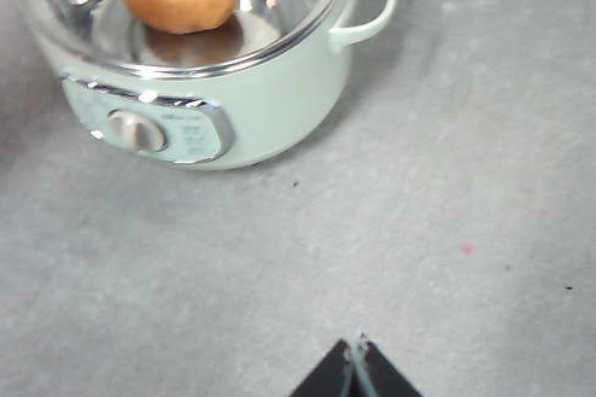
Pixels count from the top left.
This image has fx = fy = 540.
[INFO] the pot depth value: 37 centimetres
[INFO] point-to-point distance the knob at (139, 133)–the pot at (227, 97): 7 centimetres
